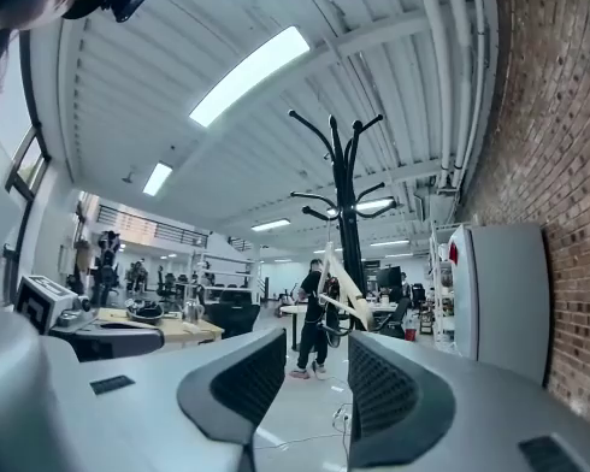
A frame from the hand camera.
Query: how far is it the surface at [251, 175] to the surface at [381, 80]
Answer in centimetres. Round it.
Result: 225 cm
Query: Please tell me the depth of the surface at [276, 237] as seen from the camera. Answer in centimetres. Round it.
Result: 461 cm
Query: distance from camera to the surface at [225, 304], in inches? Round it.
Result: 68 in
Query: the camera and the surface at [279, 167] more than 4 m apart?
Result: no
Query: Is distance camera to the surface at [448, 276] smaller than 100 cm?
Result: no
